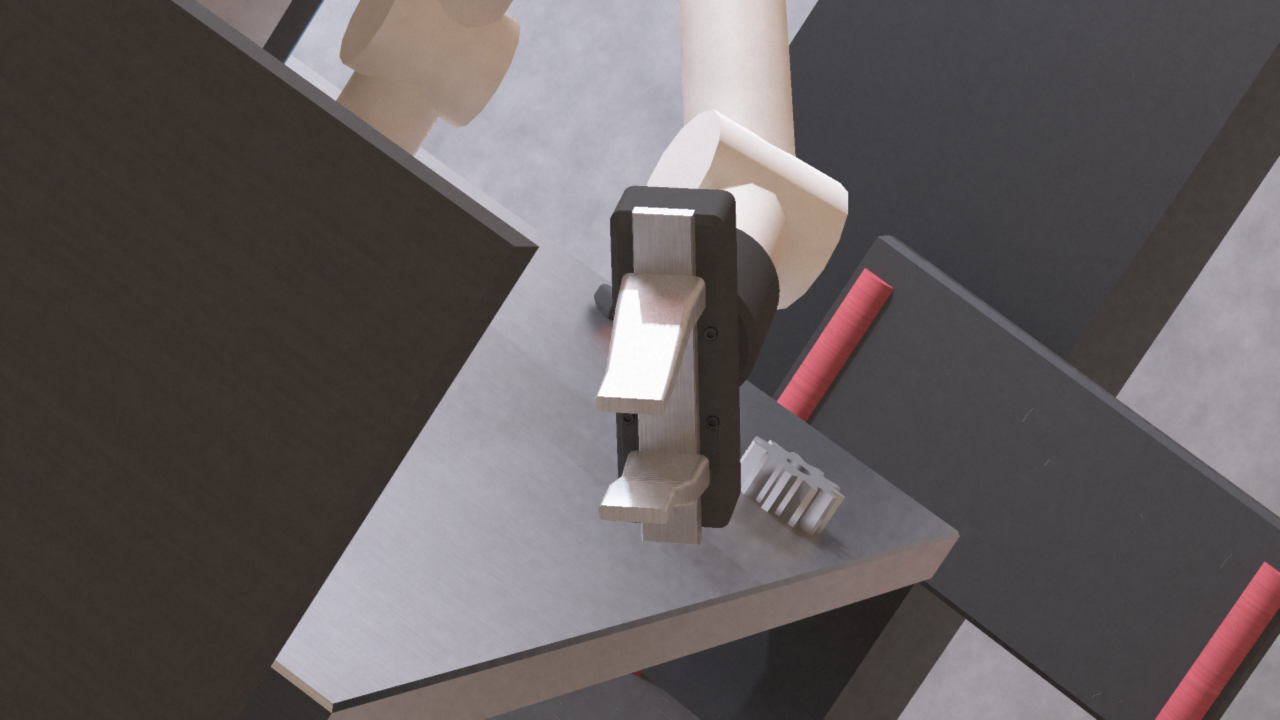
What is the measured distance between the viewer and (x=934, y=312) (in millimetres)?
3043

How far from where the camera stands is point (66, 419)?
1114 millimetres

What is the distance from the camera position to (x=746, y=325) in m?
1.434

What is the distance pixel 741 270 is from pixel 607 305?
56.9 cm

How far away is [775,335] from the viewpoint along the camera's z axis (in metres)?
3.174

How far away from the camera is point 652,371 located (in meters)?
1.358

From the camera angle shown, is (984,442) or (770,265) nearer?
(770,265)

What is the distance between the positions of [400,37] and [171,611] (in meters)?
0.695

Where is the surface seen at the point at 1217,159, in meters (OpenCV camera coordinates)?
(0.446, -0.155, 3.137)

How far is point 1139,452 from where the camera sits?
9.741ft

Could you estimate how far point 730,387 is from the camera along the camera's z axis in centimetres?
142.2

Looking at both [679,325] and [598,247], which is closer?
[679,325]

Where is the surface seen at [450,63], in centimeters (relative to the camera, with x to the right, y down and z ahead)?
(-8.3, -13.0, 177.6)

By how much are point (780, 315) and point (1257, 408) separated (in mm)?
1594

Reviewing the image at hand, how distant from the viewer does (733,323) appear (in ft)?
4.660

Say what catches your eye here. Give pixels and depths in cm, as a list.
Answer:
- gear (788, 486): 183.3 cm

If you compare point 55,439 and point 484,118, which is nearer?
point 55,439

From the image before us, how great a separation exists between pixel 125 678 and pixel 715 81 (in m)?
0.521
